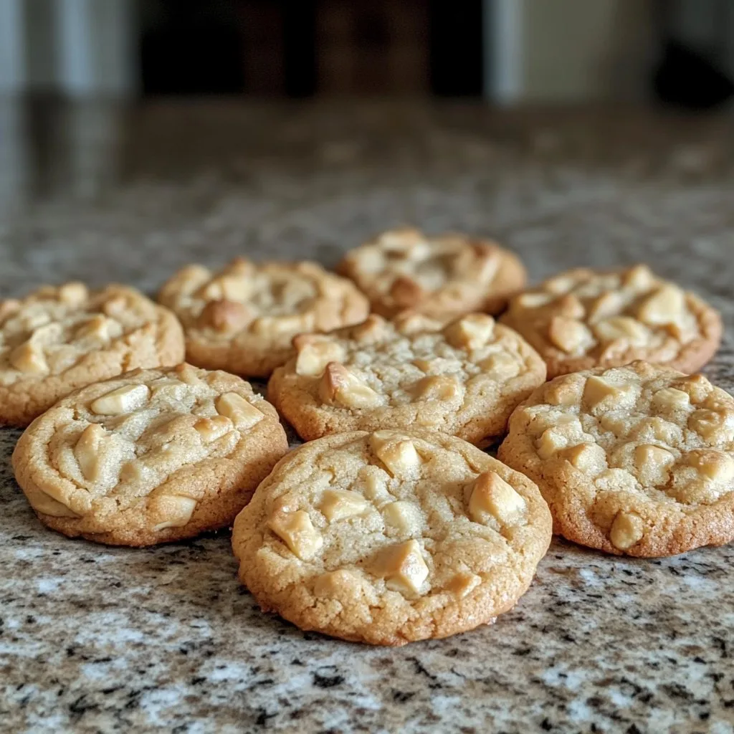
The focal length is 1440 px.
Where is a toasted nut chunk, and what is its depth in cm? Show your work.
Pixel: (345, 388)
Endpoints: (322, 376), (380, 404)
Apparent size = sqrt((380 - 322)^2 + (404 - 376)^2) = 64 px
Physical size ≈ 1.8 cm
Distance = focal length * physical size / apparent size = 1440 * 1.8 / 64 = 40.5 cm
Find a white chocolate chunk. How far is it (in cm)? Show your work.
Pixel: (121, 400)
Endpoints: (90, 409), (150, 391)
Apparent size = sqrt((150 - 90)^2 + (409 - 391)^2) = 63 px
Physical size ≈ 1.7 cm
Distance = focal length * physical size / apparent size = 1440 * 1.7 / 63 = 38.9 cm
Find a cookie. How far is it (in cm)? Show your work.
Pixel: (391, 537)
Endpoints: (232, 542), (549, 530)
Apparent size = sqrt((549 - 232)^2 + (542 - 530)^2) = 317 px
Physical size ≈ 7.8 cm
Distance = focal length * physical size / apparent size = 1440 * 7.8 / 317 = 35.4 cm
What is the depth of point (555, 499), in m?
0.372
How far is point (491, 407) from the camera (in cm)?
41.1
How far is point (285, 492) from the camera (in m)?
0.366
